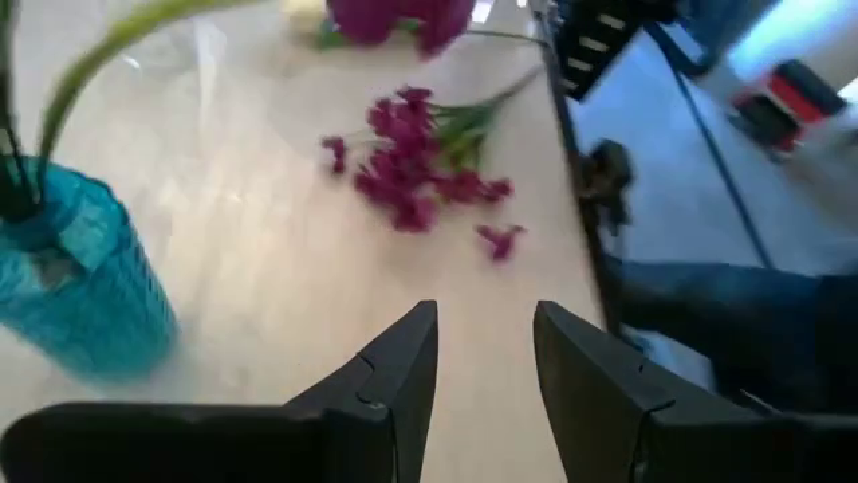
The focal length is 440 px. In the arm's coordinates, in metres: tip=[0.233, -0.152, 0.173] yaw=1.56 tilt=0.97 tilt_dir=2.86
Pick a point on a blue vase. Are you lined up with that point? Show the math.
Blue vase: at (85, 306)
Where the gripper would land if lowered vertically: (340, 434)
Gap right in the picture ≈ -0.115 m
Gap up in the picture ≈ 0.025 m
Picture right, in the arm's axes = (cos(yaw), sin(yaw)) = (cos(1.56), sin(1.56)) = (0.011, 1.000)
Picture up, in the arm's axes = (-sin(yaw), cos(yaw)) = (-1.000, 0.011)
Move = gap right * picture right + gap up * picture up = -0.115 * (0.011, 1.000) + 0.025 * (-1.000, 0.011) = (-0.026, -0.115) m
New position = tip + move = (0.233, -0.152) + (-0.026, -0.115) = (0.207, -0.267) m
Distance to move = sqrt((-0.026)^2 + (-0.115)^2) = 0.118 m
Lined up (within 0.02 m)? 0.118 >= 0.02, so no
